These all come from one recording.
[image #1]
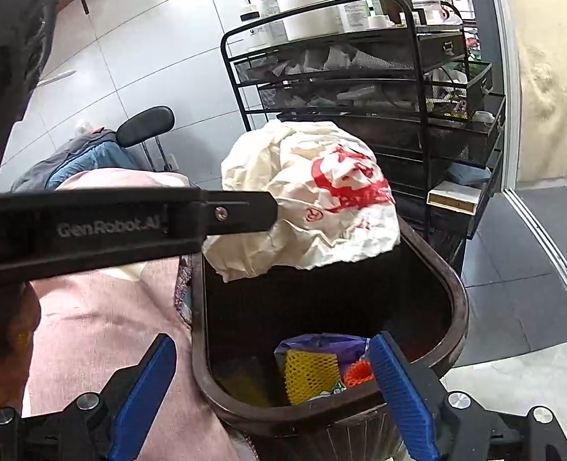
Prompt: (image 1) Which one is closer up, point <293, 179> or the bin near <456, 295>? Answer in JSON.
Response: {"value": "point <293, 179>"}

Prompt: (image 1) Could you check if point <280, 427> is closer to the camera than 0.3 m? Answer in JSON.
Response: {"value": true}

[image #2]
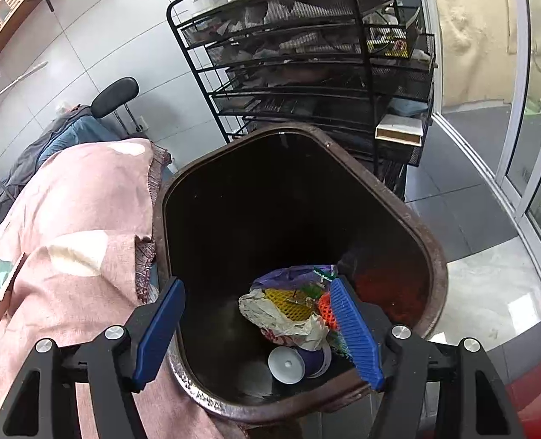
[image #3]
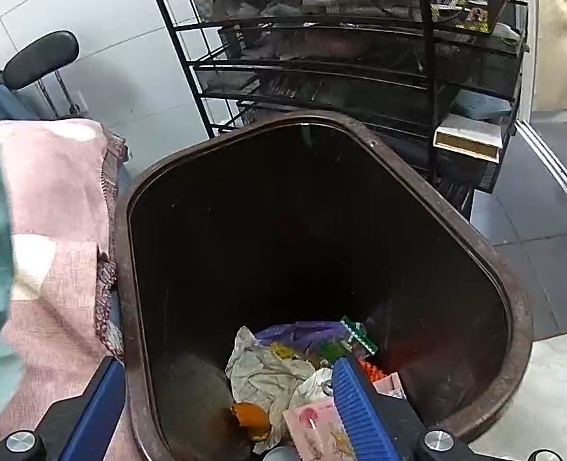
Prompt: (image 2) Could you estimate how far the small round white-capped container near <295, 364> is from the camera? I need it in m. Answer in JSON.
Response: {"value_m": 0.339}

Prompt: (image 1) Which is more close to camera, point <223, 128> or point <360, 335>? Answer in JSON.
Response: {"value": "point <360, 335>"}

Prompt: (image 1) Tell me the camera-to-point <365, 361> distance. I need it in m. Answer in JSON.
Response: {"value_m": 0.436}

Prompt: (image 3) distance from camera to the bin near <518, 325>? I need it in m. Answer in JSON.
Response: {"value_m": 0.166}

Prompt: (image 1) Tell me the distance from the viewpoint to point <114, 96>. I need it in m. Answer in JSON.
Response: {"value_m": 1.291}

